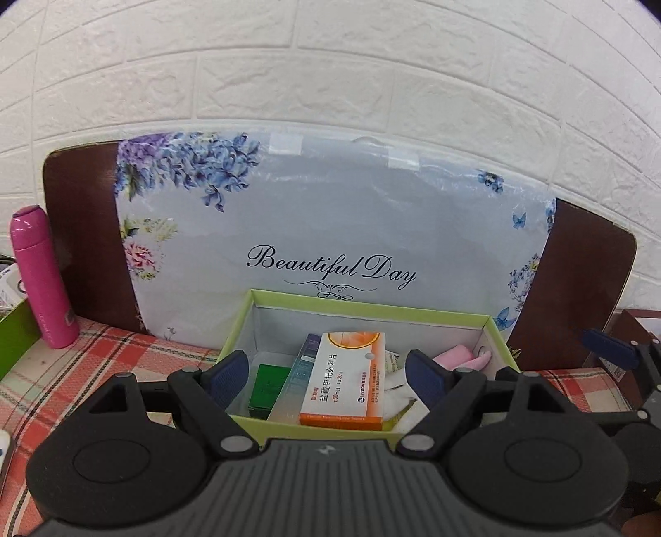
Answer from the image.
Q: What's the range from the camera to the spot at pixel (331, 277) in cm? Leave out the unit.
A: 31
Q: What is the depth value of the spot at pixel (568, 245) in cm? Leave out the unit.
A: 28
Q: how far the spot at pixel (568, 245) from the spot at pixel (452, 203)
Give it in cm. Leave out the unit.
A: 17
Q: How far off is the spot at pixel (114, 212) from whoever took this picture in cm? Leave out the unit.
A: 28
